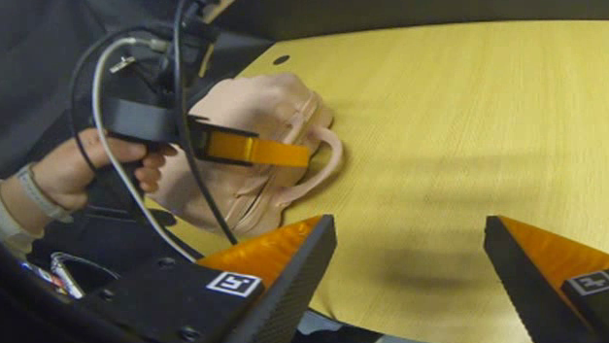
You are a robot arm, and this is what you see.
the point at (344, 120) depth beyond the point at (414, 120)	8 centimeters
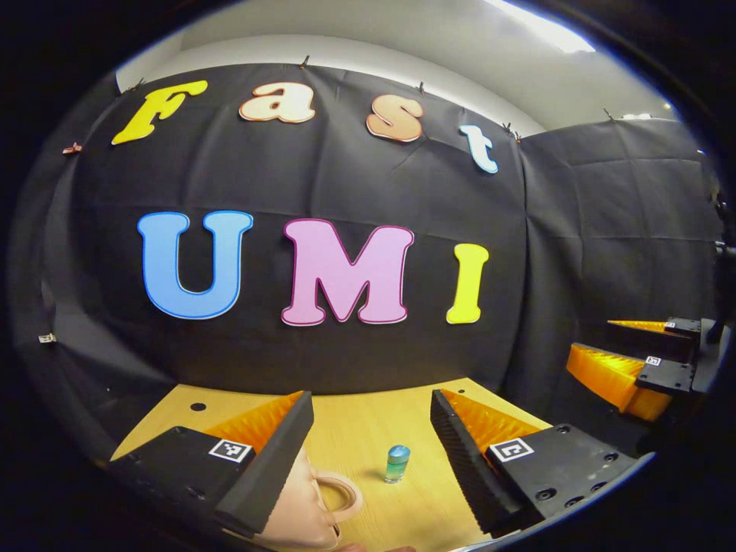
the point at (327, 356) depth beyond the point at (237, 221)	12 centimeters
